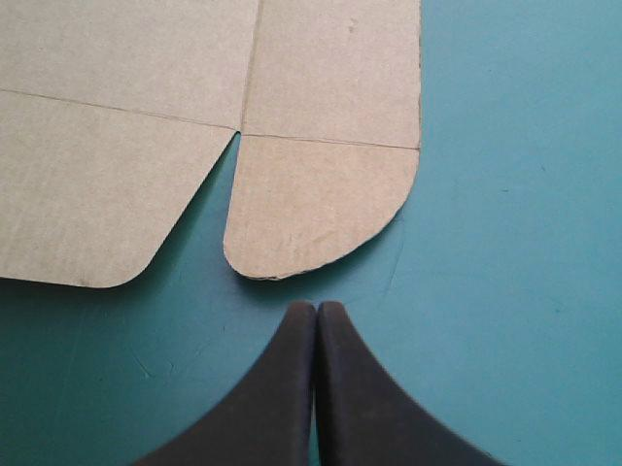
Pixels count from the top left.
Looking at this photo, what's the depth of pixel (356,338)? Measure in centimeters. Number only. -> 9.8
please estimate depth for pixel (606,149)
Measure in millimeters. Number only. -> 261
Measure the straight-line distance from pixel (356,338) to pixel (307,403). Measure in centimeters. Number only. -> 2.3
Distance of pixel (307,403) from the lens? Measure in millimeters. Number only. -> 78
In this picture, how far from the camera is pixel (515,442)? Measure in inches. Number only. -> 7.8
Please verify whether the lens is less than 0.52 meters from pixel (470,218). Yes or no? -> Yes
